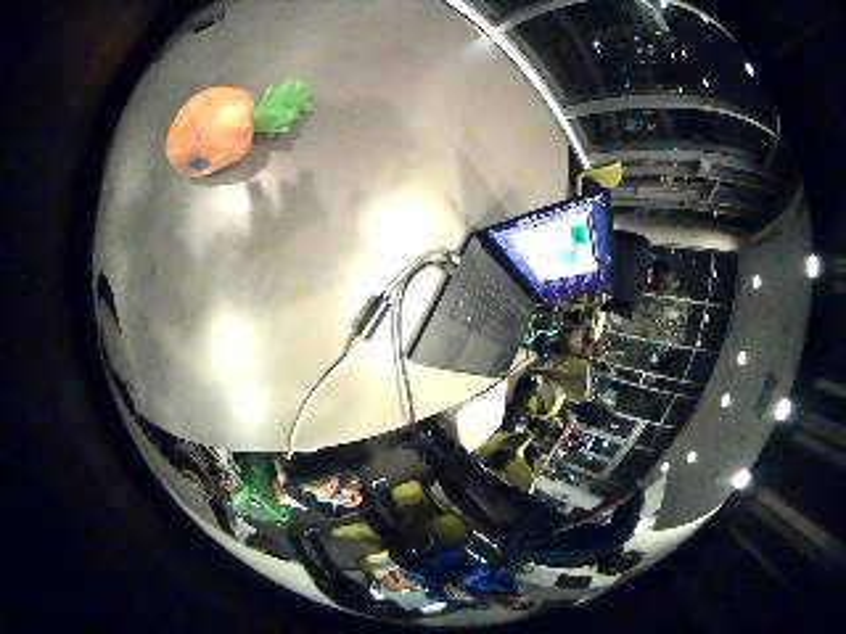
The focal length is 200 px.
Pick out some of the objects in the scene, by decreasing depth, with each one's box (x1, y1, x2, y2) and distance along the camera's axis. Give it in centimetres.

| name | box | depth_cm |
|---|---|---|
| yellow chair | [526, 372, 566, 420] | 233.5 |
| yellow chair | [576, 161, 624, 195] | 143.1 |
| yellow chair | [550, 357, 592, 402] | 100.3 |
| laptop | [407, 190, 613, 375] | 35.2 |
| white cable | [383, 248, 457, 293] | 33.1 |
| white cable | [391, 251, 457, 425] | 32.9 |

